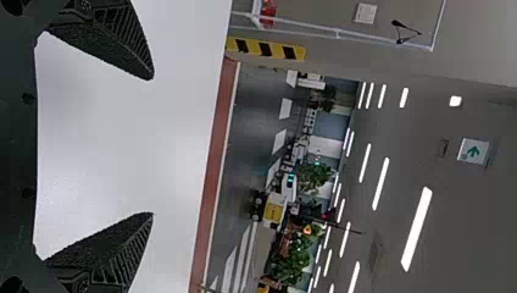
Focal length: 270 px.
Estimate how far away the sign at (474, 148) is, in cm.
256.0
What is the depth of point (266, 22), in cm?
183.7
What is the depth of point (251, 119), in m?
4.17
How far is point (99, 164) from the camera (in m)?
0.28
